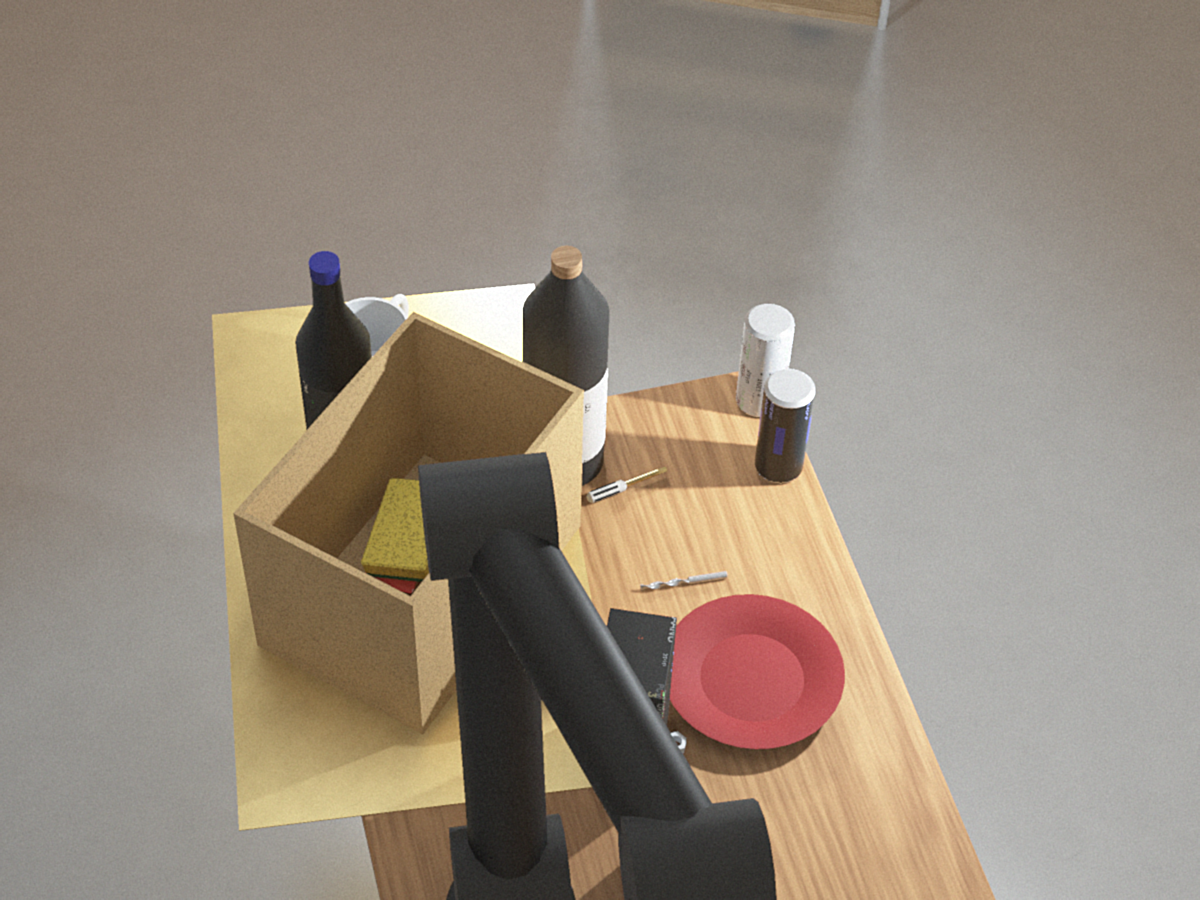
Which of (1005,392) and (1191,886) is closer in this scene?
(1191,886)

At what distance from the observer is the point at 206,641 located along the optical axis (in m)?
2.942

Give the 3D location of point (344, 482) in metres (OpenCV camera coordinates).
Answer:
(-0.258, 0.033, 2.149)

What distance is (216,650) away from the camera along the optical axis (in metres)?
2.933

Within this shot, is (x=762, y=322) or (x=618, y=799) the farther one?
(x=762, y=322)

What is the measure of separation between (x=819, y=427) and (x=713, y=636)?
1097 millimetres

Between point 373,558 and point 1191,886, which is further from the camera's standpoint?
point 1191,886

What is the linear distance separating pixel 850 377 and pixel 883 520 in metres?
0.277

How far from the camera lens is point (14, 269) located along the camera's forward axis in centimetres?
337.8

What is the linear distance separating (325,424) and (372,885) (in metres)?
0.879

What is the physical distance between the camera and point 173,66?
3.691 metres

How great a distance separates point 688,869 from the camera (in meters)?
1.486

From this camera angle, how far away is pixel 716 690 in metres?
2.122

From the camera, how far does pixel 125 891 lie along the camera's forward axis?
8.860 ft

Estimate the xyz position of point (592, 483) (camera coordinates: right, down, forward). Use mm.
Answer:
(-8, 36, 2289)

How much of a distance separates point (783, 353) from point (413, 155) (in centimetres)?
144.0

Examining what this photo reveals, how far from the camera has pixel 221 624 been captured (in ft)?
9.713
